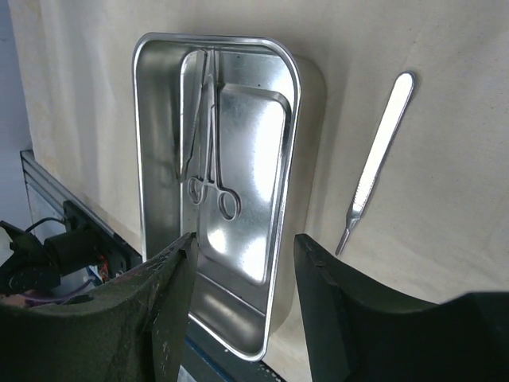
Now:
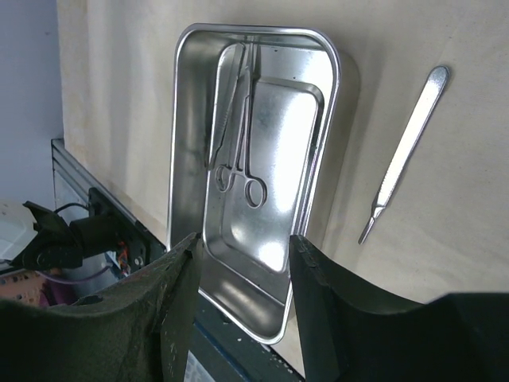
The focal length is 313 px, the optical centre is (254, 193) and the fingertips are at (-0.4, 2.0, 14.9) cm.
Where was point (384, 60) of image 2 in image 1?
[348, 66]
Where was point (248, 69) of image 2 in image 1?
[212, 77]
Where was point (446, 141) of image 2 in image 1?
[416, 150]
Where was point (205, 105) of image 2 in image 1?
[171, 115]
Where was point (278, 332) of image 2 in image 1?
[260, 348]
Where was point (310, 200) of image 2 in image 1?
[284, 212]
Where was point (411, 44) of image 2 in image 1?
[375, 50]
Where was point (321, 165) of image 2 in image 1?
[291, 176]
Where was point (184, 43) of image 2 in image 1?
[141, 53]
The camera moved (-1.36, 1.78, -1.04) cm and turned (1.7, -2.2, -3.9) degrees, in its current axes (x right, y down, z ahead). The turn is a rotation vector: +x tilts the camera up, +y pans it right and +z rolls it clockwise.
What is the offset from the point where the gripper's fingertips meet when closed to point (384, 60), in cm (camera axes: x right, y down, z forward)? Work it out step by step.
In image 1: (348, 66)
Lens distortion: small, but the shift is too small to rely on once the turn is undone
Depth by eye ≈ 19.3 cm
Right of the camera = (x - centre x) * depth / focal length = (384 - 254) * 19.3 / 313 = 8.0 cm
Down from the camera = (y - centre y) * depth / focal length = (60 - 193) * 19.3 / 313 = -8.2 cm
From the fingertips = (right, down, depth) - fingertips = (8.0, -8.2, 19.3) - (-0.4, 2.0, 14.9) = (8.4, -10.2, 4.4) cm
Between the fingers? no
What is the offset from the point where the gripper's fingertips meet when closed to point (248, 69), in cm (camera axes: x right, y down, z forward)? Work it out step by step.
In image 1: (212, 77)
Lens distortion: small
Without the rotation = (212, 77) rotated by (-1.7, 2.2, 3.9) degrees = (232, 86)
Disparity in y = 86 - 69 = 17 px
Pixels from centre = 86 - 193 = -107 px
Depth = (focal length * move down - pixels from centre * move ahead) / disparity = (313 * 1.78 - (-107) * (-1.04)) / 17 = (557.14 - 111.28) / 17 = 445.86 / 17 = 26.2 cm
Right of the camera = (x - centre x) * depth / focal length = (248 - 254) * 26.2 / 313 = -0.5 cm
Down from the camera = (y - centre y) * depth / focal length = (69 - 193) * 26.2 / 313 = -10.4 cm
From the fingertips = (right, down, depth) - fingertips = (-0.5, -10.4, 26.2) - (-0.4, 2.0, 14.9) = (-0.1, -12.4, 11.3) cm
Between the fingers? no
